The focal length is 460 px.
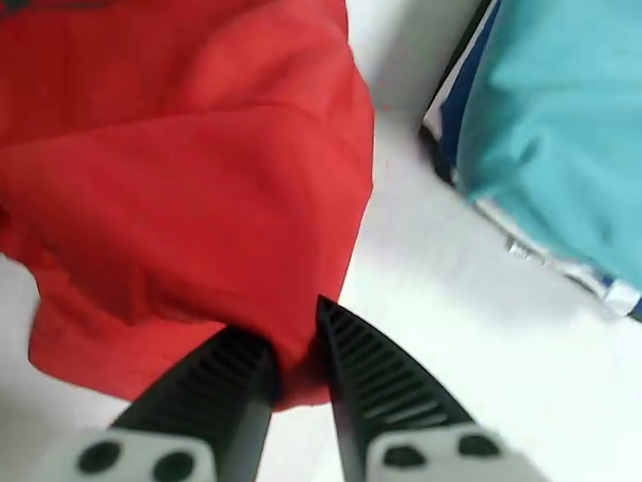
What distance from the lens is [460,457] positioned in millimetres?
73

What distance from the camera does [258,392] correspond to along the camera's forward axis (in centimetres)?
10.2

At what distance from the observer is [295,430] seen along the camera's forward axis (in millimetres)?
232

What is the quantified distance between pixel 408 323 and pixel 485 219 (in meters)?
0.070

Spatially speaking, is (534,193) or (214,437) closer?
(214,437)

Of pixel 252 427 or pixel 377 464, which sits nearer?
pixel 377 464

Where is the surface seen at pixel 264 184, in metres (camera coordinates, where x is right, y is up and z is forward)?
(-0.016, 0.016, 0.134)

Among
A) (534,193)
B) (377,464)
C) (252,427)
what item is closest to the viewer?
(377,464)

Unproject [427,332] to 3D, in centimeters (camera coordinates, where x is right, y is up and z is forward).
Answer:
(5.6, -4.9, 24.2)

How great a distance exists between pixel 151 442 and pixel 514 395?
23.0 centimetres

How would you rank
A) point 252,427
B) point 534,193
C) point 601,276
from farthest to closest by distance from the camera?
point 601,276 → point 534,193 → point 252,427

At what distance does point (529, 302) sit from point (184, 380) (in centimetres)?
21.1

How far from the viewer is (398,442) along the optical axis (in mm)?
76

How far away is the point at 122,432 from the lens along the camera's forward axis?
3.13 inches

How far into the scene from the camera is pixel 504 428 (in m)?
0.254

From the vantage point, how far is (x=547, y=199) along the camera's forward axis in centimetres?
16.1

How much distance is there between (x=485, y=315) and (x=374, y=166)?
101 millimetres

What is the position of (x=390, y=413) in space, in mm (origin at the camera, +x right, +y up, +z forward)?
(13, -33, 88)

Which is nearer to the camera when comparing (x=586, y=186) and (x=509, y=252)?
(x=586, y=186)

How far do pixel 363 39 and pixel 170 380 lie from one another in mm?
193

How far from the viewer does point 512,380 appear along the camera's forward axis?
0.254 m

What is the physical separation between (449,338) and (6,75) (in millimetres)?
238

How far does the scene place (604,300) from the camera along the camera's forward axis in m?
0.241
